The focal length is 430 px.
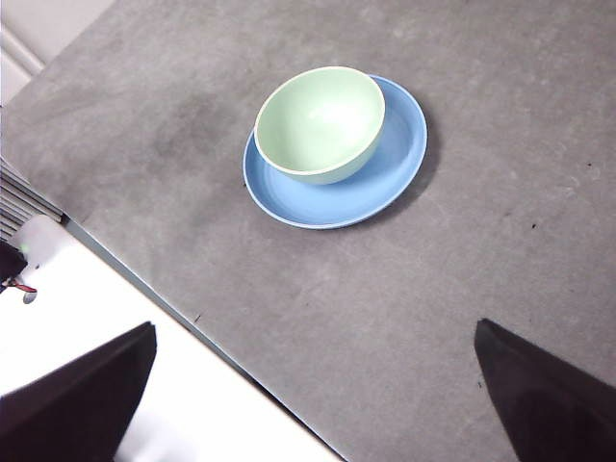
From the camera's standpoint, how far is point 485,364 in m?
0.12

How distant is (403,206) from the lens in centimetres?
43.0

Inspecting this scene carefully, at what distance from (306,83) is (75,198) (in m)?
0.33

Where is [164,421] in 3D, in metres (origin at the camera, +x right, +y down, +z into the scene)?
(-0.139, 0.176, 0.400)

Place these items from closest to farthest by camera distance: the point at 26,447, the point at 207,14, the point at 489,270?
1. the point at 26,447
2. the point at 489,270
3. the point at 207,14

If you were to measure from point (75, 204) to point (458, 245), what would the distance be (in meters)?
0.47

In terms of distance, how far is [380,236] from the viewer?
0.42m

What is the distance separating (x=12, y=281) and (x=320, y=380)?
0.39 m

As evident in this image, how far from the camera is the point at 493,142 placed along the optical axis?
0.43m

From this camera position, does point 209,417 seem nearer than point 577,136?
Yes

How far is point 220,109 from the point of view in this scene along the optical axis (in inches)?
22.26

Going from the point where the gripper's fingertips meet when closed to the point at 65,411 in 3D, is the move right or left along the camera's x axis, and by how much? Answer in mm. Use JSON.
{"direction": "left", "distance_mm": 50}

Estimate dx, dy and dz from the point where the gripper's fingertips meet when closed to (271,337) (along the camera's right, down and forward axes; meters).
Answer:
(-0.042, 0.072, 0.283)

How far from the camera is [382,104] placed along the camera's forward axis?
0.42 meters

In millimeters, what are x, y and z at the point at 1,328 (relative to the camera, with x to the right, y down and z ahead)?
(-358, 113, 495)

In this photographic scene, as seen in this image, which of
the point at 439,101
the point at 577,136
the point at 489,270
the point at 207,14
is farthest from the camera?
the point at 207,14

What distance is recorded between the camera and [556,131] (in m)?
0.42

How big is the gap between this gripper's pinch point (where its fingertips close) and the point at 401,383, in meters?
0.26

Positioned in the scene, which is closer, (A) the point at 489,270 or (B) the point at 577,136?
(A) the point at 489,270

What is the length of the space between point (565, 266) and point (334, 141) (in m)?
0.26

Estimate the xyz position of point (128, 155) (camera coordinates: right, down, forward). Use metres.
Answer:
(-0.245, -0.097, 0.570)

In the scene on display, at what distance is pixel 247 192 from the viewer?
1.615 ft

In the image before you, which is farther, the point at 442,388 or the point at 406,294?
the point at 406,294

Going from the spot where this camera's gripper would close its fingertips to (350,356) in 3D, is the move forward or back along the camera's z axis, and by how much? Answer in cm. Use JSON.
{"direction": "forward", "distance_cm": 25.6}

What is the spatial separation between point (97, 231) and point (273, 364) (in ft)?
0.94

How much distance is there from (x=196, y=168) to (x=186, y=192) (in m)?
0.03

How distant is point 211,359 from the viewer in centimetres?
41.4
